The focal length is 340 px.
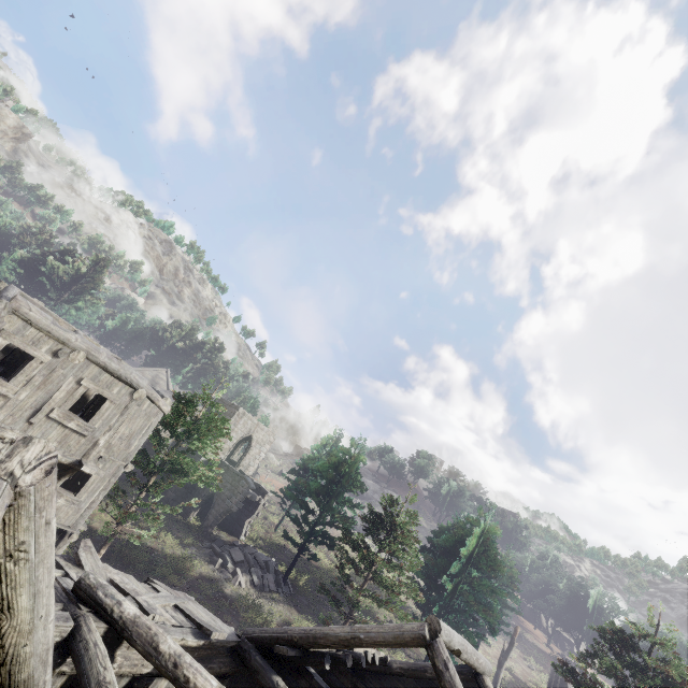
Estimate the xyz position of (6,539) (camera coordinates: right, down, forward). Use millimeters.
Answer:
(-2068, 1198, 2111)

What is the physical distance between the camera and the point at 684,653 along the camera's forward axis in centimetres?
4900

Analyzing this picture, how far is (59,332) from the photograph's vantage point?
408 inches

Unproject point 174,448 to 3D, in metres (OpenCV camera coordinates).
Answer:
(-8.41, 5.21, 17.09)

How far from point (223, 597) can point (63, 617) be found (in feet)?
52.3

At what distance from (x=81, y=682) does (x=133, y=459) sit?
11580 millimetres

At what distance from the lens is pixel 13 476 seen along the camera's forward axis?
2029mm

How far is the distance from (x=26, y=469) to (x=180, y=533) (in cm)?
2770

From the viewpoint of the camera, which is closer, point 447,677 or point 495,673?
point 447,677

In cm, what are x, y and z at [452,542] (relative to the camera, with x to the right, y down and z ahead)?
(822, 1509, 2617)

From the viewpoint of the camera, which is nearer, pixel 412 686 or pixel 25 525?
pixel 25 525

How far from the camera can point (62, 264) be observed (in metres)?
45.6

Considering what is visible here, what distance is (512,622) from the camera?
186 ft

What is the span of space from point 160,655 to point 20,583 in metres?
5.88

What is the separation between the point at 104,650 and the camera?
19.0ft

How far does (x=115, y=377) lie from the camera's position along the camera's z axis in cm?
1163

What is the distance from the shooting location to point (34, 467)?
2.12m

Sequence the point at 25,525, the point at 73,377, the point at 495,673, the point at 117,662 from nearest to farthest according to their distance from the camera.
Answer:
the point at 25,525
the point at 117,662
the point at 73,377
the point at 495,673

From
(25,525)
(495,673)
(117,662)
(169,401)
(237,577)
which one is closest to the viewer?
(25,525)

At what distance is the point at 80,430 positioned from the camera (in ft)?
35.9

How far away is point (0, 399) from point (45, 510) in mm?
10659

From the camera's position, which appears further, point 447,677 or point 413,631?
point 413,631

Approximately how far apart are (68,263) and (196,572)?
147 ft
